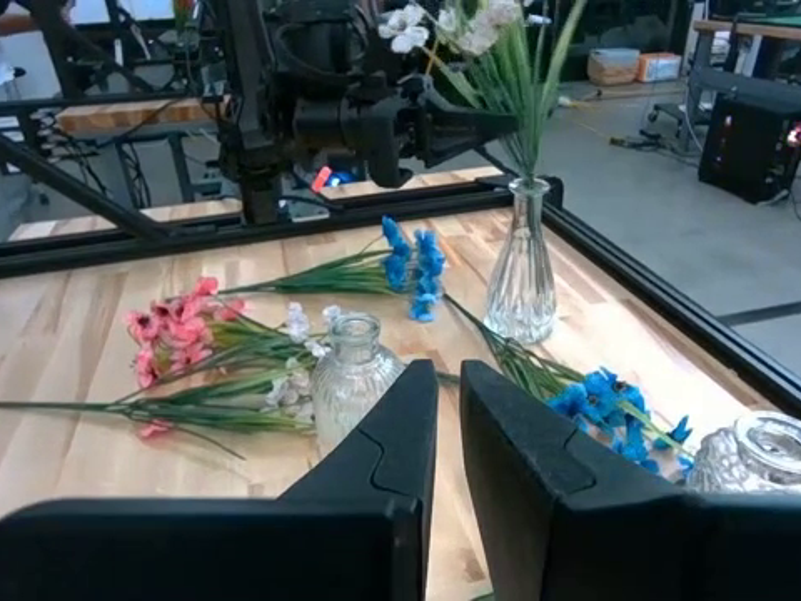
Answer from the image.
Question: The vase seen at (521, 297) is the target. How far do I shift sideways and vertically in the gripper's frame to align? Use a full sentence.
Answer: The sideways and vertical offset from the gripper's axis to the vase seen at (521, 297) is 85mm right and 100mm down.

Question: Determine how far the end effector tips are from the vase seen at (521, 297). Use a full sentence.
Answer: Right now, the vase seen at (521, 297) is 340mm from the gripper tips.

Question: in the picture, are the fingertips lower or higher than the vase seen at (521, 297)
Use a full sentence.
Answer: In the picture, the fingertips appear lower than the vase seen at (521, 297).

